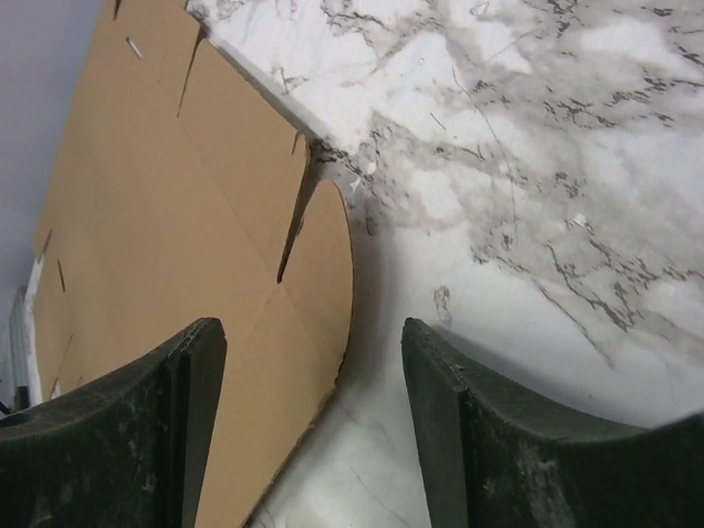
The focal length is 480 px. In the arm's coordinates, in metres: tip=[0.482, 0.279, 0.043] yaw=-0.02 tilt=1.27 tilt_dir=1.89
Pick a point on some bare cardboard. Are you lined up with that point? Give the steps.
Bare cardboard: pixel (185, 235)
Spot straight below the gripper: (349, 331)
Offset right in the image ≈ -0.150 m
Offset up in the image ≈ 0.072 m
Image right, in the arm's axes = (cos(yaw), sin(yaw)) = (cos(-0.02), sin(-0.02)) = (1.000, -0.020)
Image up, in the arm's axes = (-sin(yaw), cos(yaw)) = (0.020, 1.000)
Move = offset right × image right + offset up × image up = -0.150 × (1.000, -0.020) + 0.072 × (0.020, 1.000) = (-0.149, 0.075) m
Target = tip + move = (0.482, 0.279) + (-0.149, 0.075) = (0.333, 0.354) m
Distance to move = √((-0.149)² + 0.075²) = 0.167 m
Lined up (within 0.02 m)? 0.167 ≥ 0.02, so no
